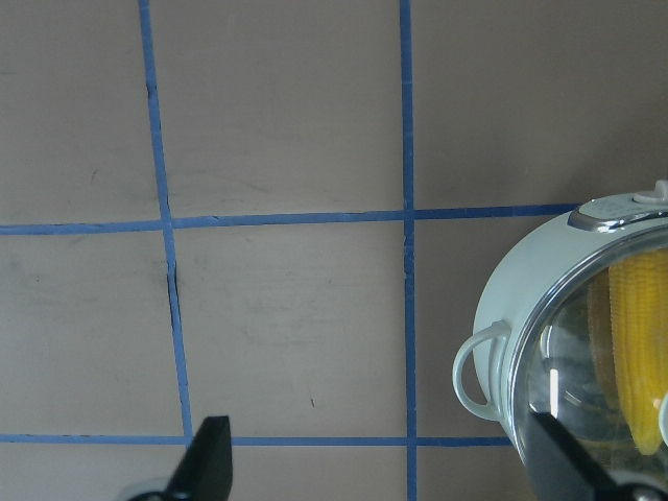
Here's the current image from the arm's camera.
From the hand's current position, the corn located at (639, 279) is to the right.
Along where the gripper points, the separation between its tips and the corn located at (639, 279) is 21.2 cm.
